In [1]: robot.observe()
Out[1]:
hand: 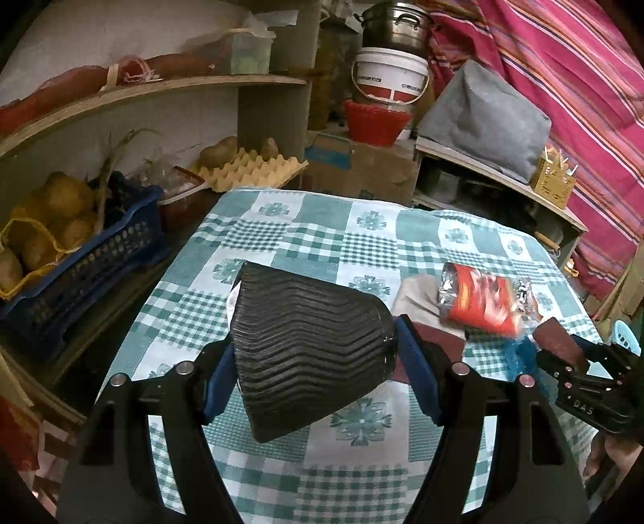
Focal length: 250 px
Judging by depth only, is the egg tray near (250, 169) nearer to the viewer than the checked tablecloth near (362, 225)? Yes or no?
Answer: No
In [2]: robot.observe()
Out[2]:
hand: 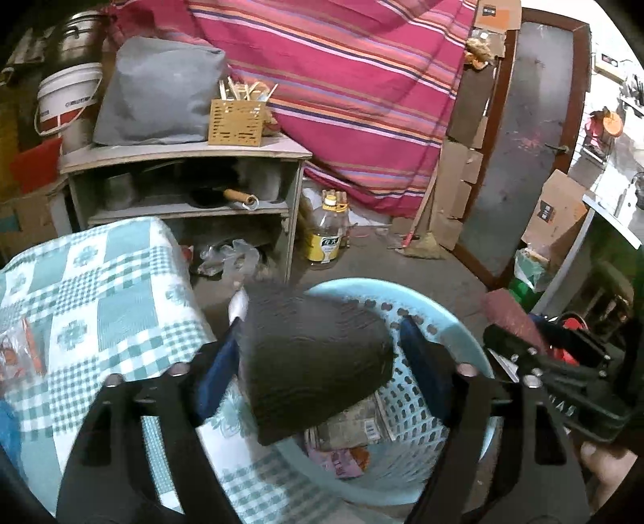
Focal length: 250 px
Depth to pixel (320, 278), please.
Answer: 110.9 centimeters
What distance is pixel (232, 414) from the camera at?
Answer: 15.7 centimeters
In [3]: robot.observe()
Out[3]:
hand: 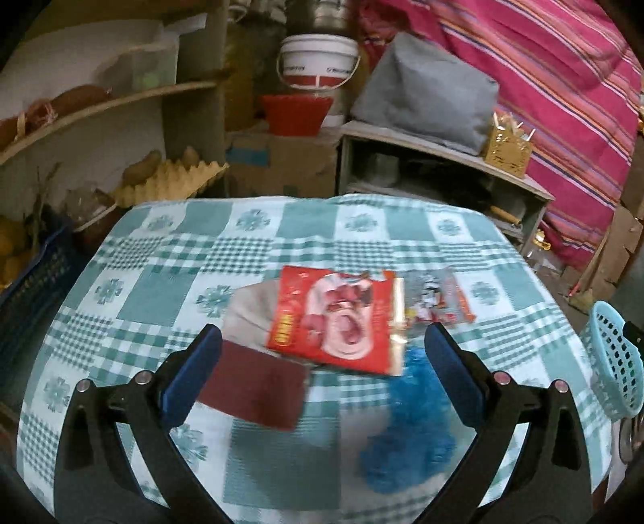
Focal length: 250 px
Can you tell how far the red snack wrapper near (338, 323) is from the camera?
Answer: 16.5 centimeters
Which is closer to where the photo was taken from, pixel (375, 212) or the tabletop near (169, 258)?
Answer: The tabletop near (169, 258)
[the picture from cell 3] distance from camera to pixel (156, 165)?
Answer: 61.9 centimeters
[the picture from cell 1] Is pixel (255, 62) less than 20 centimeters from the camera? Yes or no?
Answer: No
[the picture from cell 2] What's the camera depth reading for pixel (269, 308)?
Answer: 10.7 centimeters
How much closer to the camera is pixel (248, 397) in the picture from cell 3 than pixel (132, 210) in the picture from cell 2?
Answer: 47.4 centimeters
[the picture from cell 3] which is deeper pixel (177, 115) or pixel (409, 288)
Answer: Pixel (177, 115)
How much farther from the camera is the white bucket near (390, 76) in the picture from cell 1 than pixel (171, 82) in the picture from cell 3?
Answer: 29.2 centimeters
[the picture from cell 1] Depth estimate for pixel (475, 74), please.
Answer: 58.7 centimeters
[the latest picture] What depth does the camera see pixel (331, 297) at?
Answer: 17.7 centimeters
